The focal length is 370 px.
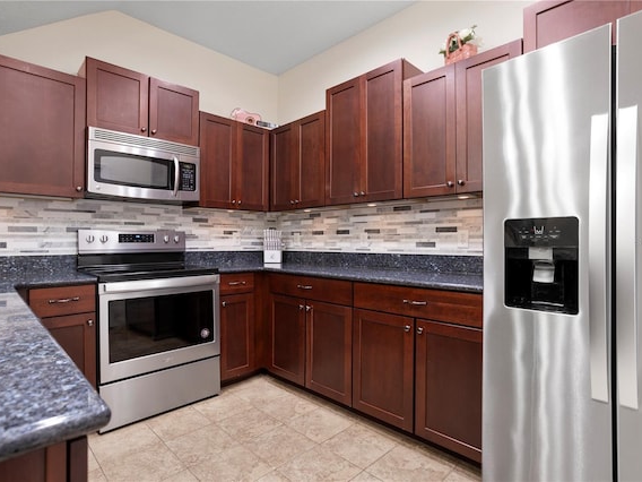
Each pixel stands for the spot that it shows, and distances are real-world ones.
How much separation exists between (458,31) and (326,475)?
2789mm

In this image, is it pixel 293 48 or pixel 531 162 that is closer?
pixel 531 162

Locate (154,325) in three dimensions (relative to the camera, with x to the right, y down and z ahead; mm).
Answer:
(-1103, 556, 2425)

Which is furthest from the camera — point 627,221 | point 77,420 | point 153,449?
point 153,449

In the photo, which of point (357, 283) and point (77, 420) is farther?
point (357, 283)

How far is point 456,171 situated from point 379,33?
1.53 meters

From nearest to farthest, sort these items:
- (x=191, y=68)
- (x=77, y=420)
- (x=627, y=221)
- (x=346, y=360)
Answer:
(x=77, y=420) → (x=627, y=221) → (x=346, y=360) → (x=191, y=68)

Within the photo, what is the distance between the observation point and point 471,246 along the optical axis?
94.8 inches

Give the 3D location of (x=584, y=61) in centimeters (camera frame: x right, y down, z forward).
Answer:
(92, -63, 132)

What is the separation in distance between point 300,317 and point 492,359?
1.45 metres

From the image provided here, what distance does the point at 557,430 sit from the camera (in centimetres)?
138

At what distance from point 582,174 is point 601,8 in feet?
2.99

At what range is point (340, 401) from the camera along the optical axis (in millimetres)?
2423

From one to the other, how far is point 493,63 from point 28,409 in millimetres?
2344

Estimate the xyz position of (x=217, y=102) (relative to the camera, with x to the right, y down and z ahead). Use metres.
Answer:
(-0.96, -1.29, 3.42)

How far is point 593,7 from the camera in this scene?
167cm

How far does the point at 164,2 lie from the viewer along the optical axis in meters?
2.69

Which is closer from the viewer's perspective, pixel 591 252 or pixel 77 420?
pixel 77 420

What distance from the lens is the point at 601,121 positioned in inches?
50.4

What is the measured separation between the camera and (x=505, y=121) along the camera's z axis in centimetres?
150

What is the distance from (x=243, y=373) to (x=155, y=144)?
1.84m

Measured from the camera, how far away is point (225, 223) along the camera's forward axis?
11.2 ft

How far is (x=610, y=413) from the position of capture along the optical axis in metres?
1.28
